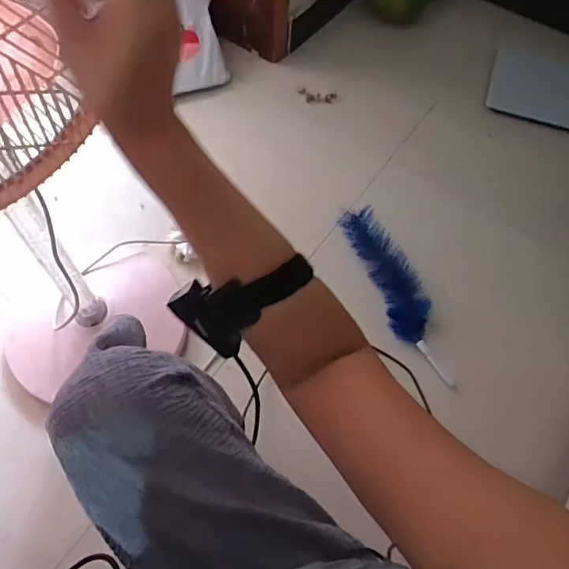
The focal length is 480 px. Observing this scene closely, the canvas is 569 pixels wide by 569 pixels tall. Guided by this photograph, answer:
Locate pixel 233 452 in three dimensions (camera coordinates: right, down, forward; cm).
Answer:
(-4.7, 15.3, 43.7)

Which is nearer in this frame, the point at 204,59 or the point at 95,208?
the point at 95,208

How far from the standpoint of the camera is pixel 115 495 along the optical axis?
1.239 feet

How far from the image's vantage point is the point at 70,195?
1.14 meters

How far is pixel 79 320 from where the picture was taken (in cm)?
87.7

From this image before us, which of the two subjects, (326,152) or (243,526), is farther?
(326,152)

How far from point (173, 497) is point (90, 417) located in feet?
0.30

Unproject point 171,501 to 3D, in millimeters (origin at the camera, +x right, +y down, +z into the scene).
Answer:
(-92, 175, 387)

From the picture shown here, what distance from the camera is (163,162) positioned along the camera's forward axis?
1.082ft

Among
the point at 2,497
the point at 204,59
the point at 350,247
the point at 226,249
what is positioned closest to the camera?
the point at 226,249

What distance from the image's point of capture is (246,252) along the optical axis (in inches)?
13.99

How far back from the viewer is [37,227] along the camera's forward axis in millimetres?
642

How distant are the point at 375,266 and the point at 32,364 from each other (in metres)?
0.73

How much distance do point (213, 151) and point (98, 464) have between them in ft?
3.96

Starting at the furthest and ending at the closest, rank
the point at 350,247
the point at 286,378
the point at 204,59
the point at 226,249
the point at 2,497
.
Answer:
the point at 204,59, the point at 350,247, the point at 2,497, the point at 286,378, the point at 226,249

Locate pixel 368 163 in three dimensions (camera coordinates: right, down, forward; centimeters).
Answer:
(23.8, -34.4, 137.7)

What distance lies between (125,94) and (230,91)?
1172mm

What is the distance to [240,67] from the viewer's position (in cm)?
138.9

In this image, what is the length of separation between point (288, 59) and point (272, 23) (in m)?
0.14

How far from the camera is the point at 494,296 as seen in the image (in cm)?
142.0

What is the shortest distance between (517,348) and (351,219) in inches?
21.96

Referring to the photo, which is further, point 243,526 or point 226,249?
point 243,526

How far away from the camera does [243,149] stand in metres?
1.45
